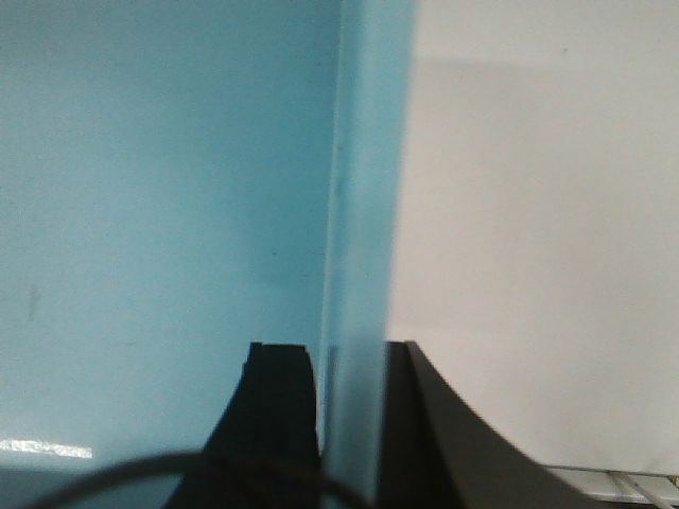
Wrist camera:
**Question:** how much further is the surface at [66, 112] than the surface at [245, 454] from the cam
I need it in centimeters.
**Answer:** ~11.6 centimeters.

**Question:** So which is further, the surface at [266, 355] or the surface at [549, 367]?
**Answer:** The surface at [549, 367].

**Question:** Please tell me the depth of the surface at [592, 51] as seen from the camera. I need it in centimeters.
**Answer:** ~25.9 centimeters.

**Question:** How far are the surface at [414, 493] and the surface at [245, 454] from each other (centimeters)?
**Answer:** ~2.4 centimeters.

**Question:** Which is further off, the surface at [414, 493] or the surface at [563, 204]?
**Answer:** The surface at [563, 204].

